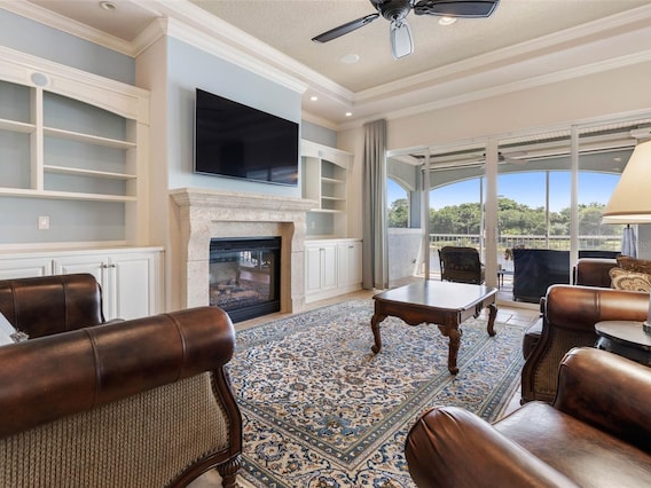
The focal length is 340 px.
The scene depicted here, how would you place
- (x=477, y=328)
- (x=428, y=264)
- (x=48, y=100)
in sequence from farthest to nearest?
1. (x=428, y=264)
2. (x=477, y=328)
3. (x=48, y=100)

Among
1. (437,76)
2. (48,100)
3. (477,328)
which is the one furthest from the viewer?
(437,76)

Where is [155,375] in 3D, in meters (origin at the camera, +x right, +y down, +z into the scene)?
(-0.53, 0.40, 1.03)

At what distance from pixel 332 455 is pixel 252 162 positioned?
125 inches

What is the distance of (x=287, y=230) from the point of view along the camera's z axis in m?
4.35

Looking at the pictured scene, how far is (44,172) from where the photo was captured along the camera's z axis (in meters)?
2.96

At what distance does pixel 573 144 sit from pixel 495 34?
170cm

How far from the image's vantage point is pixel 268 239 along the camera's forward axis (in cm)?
420

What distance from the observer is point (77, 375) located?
2.82ft

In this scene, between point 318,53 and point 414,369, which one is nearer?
point 414,369

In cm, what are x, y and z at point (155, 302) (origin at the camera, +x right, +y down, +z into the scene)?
(-166, 57, 326)

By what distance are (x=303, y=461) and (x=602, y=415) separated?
116 cm

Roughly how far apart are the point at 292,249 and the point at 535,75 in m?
3.66

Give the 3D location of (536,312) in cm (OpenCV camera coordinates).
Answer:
(265, 86, 445)

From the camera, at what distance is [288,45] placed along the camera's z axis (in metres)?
3.85

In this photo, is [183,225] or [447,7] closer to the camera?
[447,7]

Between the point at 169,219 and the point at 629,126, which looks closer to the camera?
the point at 169,219

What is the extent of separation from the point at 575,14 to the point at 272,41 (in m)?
3.01

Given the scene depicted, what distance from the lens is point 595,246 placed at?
431 centimetres

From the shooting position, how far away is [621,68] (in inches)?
157

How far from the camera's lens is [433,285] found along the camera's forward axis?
3486mm

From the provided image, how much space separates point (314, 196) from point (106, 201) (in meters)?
2.97

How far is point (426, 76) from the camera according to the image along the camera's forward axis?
15.1 ft
